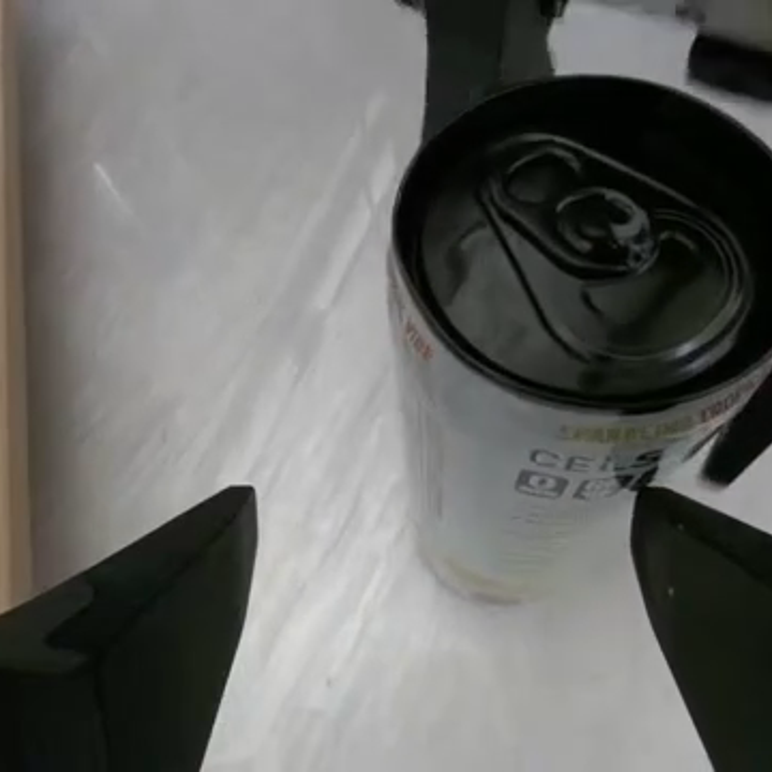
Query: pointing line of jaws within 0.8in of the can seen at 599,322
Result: No.
